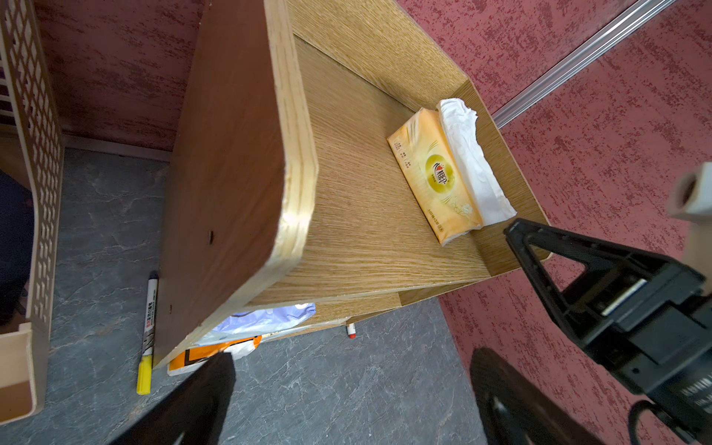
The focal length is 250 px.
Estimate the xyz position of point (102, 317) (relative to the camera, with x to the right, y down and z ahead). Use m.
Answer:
(-0.316, 0.114, 0.314)

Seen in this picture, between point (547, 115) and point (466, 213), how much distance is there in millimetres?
609

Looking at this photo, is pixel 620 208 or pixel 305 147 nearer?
pixel 305 147

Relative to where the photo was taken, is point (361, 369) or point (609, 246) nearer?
point (609, 246)

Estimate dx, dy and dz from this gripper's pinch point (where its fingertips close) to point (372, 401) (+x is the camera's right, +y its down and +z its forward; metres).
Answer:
(0.038, 0.283, 0.399)

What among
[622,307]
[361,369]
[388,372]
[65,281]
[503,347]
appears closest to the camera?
[622,307]

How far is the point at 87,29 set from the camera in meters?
0.287

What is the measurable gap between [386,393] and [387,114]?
1.657 ft

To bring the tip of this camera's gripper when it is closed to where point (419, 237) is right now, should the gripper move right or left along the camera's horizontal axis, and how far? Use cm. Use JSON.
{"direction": "right", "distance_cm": 6.5}

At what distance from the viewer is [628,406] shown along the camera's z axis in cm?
52.3

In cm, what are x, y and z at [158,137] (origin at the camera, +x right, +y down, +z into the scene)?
(-34.5, -13.9, 44.0)

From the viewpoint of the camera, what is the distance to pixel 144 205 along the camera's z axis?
39.3 cm

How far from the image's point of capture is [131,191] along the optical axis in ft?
1.278

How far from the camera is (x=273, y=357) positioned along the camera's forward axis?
416 millimetres

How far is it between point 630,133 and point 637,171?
7.8 cm

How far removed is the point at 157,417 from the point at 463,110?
28.3cm

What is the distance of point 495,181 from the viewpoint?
246 mm

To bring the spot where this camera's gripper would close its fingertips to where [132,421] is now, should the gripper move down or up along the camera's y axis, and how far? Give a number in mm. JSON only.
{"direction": "down", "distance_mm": 171}

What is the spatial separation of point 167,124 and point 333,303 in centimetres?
39.9

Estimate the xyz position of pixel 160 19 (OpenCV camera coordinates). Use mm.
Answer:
(-231, -226, 298)

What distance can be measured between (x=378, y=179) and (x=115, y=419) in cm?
39.3

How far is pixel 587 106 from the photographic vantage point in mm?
580

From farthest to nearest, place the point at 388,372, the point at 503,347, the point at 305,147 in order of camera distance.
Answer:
the point at 503,347
the point at 388,372
the point at 305,147

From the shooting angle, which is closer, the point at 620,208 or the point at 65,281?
the point at 65,281

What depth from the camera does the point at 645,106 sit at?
514 mm

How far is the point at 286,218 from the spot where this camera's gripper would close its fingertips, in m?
0.061

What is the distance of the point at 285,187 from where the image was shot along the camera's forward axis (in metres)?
0.067
